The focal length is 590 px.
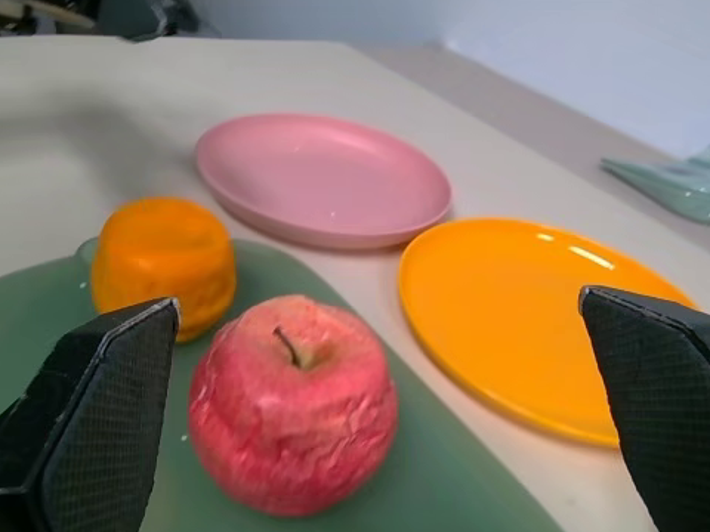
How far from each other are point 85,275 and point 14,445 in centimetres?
27.6

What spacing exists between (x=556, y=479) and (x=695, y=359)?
21.6cm

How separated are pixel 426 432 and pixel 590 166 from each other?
442 mm

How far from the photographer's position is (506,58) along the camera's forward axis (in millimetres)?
795

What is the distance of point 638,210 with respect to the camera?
0.543 metres

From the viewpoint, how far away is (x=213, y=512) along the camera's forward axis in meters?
0.216

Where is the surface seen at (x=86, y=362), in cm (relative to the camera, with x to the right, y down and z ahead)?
(-3.3, 1.2, 6.8)

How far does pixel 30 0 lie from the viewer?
266 millimetres

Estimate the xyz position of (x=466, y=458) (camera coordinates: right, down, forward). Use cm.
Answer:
(5.0, 8.7, 26.2)

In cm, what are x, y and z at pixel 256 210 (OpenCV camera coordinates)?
(-6.3, -3.6, 37.4)

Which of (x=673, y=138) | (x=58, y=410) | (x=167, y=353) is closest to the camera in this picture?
(x=58, y=410)

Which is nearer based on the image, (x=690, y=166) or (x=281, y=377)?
(x=281, y=377)

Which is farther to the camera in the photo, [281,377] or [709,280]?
[709,280]

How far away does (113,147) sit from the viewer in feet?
1.457

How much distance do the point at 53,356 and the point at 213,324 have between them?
8.47 inches

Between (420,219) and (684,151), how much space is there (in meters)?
0.394

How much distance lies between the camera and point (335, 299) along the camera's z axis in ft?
1.118

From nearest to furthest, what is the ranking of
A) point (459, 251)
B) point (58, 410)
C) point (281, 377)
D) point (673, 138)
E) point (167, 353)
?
1. point (58, 410)
2. point (167, 353)
3. point (281, 377)
4. point (459, 251)
5. point (673, 138)

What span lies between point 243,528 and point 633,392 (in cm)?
17.0

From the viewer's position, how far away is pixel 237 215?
0.386m

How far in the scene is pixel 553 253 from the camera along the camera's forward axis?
41.7 centimetres

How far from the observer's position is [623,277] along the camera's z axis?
401mm
